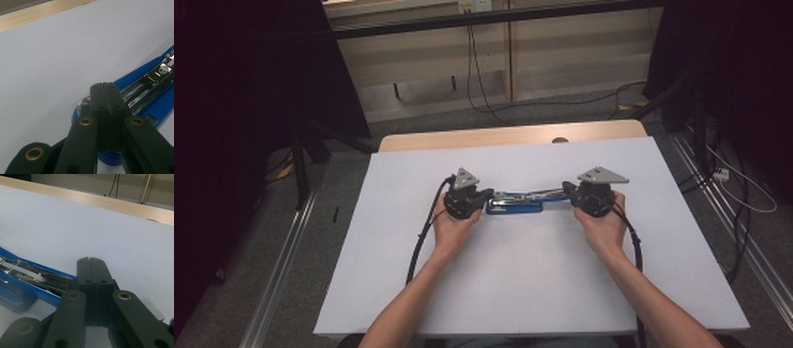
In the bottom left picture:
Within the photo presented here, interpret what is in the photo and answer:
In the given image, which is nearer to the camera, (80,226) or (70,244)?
(70,244)

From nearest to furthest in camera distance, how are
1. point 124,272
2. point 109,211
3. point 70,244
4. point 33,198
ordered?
point 124,272, point 70,244, point 109,211, point 33,198

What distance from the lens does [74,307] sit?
6.1 cm

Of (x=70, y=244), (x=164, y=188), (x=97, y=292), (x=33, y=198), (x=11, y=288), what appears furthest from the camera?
(x=164, y=188)

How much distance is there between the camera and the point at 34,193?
332 millimetres

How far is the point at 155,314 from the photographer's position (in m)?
0.134

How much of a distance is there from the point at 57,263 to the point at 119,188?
1.291 m

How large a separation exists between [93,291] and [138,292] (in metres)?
0.103

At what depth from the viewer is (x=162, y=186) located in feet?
3.917

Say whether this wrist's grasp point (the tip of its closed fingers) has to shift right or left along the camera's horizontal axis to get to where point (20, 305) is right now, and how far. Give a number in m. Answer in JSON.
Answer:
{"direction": "left", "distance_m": 0.060}

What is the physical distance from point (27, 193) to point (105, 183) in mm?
1087

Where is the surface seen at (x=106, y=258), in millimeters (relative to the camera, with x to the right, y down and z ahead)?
(24, -3, 201)

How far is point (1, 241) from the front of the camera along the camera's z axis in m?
0.215

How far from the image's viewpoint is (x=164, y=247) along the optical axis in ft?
0.720

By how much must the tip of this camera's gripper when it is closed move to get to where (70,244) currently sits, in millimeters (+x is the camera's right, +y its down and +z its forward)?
(-23, -29, 103)

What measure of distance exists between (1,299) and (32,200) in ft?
0.759

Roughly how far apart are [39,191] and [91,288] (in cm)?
38.6

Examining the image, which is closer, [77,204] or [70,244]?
[70,244]

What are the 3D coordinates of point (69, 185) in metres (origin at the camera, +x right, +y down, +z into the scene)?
(-0.153, -0.672, 1.385)

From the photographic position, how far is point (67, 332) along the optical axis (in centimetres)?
4.8

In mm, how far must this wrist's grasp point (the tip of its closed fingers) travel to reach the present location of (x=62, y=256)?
92

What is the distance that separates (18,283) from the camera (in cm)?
13.0

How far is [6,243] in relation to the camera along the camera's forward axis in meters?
0.213

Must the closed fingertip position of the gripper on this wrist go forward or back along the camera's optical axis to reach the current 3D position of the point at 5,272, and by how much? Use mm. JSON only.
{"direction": "forward", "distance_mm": 24}

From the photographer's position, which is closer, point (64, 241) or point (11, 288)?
point (11, 288)

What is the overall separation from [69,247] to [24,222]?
0.099 m

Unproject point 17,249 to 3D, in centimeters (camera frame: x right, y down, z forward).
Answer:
(-9.4, -1.5, 20.4)
